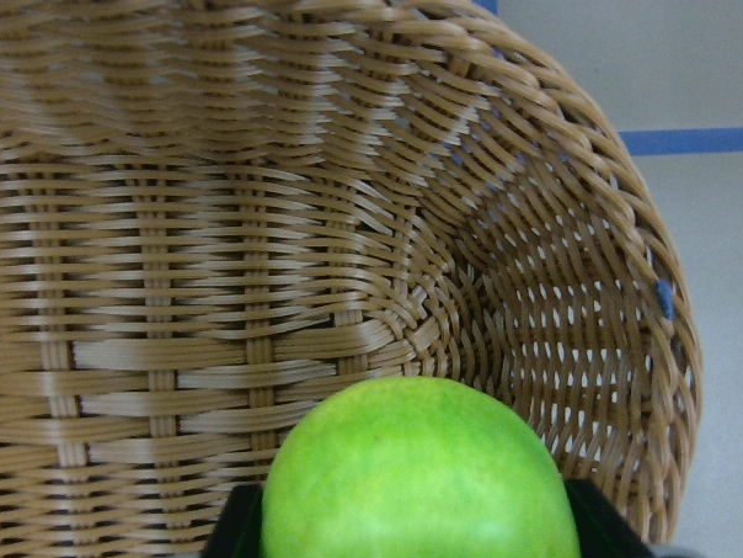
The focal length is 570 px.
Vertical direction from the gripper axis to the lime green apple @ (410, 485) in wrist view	up
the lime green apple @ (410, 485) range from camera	4.9 inches
